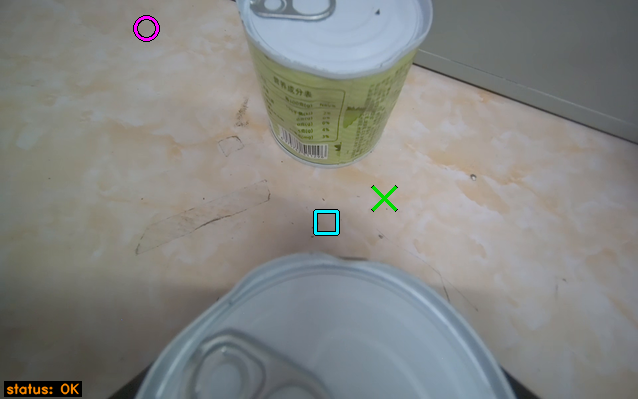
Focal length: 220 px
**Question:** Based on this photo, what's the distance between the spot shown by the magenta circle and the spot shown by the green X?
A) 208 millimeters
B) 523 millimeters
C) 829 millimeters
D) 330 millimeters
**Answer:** A) 208 millimeters

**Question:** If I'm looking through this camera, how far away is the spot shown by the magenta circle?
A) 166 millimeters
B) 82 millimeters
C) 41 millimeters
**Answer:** A) 166 millimeters

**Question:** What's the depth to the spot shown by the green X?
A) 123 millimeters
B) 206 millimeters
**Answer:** A) 123 millimeters

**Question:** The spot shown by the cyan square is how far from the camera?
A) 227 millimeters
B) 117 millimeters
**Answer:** B) 117 millimeters

